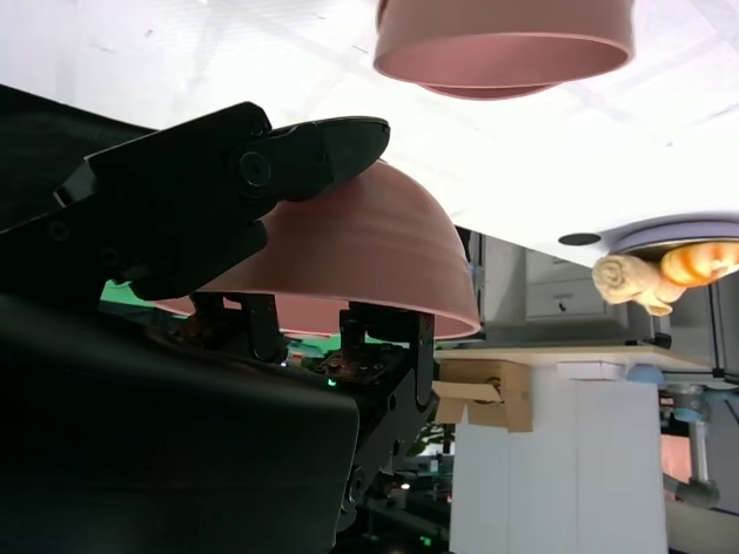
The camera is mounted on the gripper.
From the camera's point of view, which is nearer: the spot at (672,262) or the cardboard box @ (492,394)? Reply in plain English.
=> The nearer one is the spot at (672,262).
The spot at (672,194) is it farther from camera than the spot at (483,344)? Answer yes or no.
=> No
Is the spot at (297,229) less than 5cm from the camera? Answer yes or no.
=> No
